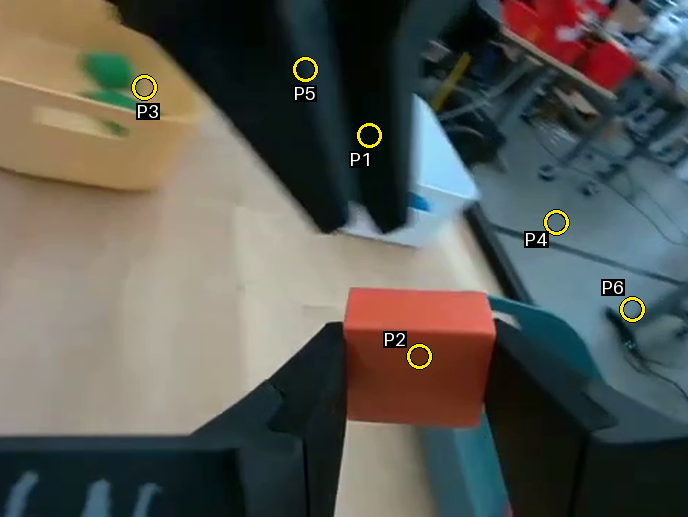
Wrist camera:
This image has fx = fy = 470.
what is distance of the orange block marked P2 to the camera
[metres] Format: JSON {"value_m": 0.091}
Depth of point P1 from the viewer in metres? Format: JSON {"value_m": 0.134}
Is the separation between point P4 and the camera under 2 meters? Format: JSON {"value": false}
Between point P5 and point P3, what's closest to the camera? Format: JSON {"value": "point P5"}
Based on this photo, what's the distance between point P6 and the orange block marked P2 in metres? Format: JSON {"value_m": 3.125}
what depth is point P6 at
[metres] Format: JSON {"value_m": 2.690}
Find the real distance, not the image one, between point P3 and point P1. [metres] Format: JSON {"value_m": 0.368}
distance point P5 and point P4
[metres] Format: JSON {"value_m": 3.252}
